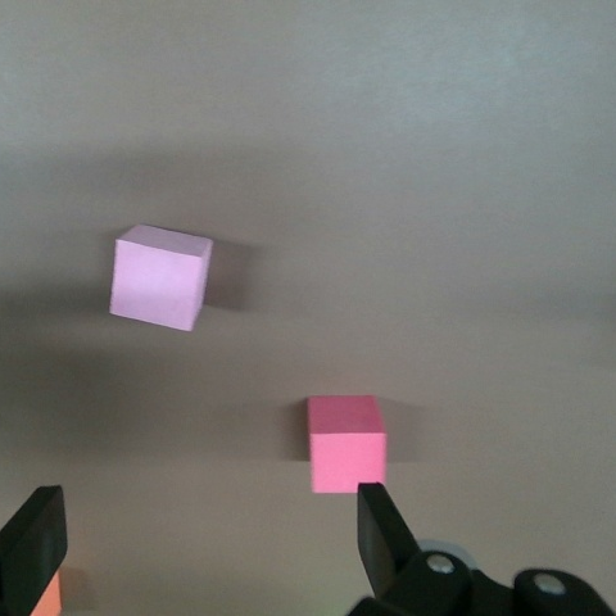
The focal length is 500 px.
A tool is carried from the red block located at x=347, y=443 straight over to the pink block located at x=162, y=276. Does it head right or left in the picture?
Left
With y measured downward from the top of the image, whose center has the higher y number, the pink block located at x=162, y=276 or the red block located at x=347, y=443?
The red block
If you ran np.flipud on the photo, which side would the pink block located at x=162, y=276 appear on, right or left?
Left
In standard image coordinates, where y grows downward, which of the pink block located at x=162, y=276 or the red block located at x=347, y=443 has the smaller y value?
The pink block
